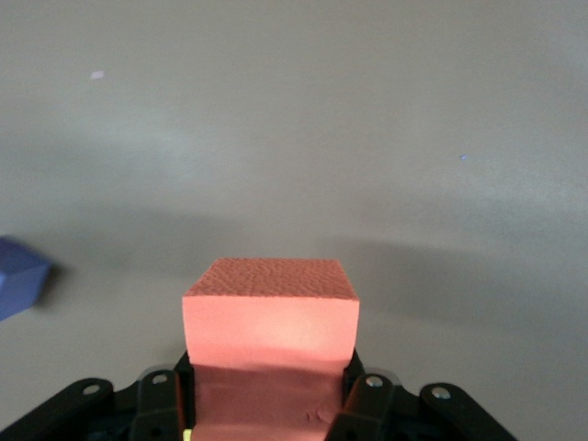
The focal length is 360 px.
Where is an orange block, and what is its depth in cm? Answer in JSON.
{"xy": [270, 323], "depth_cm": 11.9}
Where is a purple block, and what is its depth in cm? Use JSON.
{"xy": [23, 268], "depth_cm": 34.8}
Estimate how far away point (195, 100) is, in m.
0.343
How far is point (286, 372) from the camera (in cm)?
12.1
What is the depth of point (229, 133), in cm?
34.4
